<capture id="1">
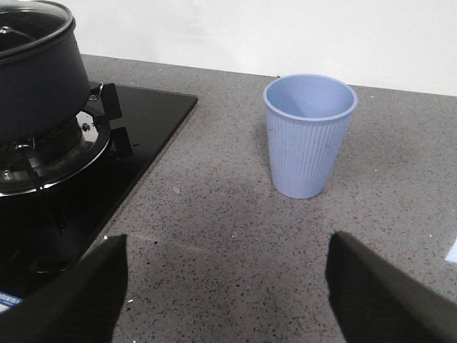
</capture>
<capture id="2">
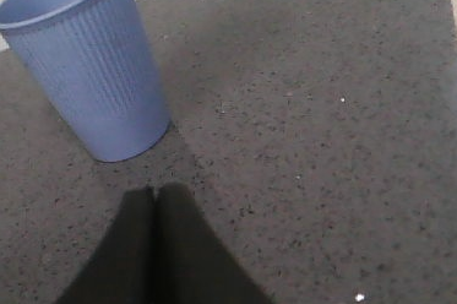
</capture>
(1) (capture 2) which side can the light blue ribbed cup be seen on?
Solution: Left
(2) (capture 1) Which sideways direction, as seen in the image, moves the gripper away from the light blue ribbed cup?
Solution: Left
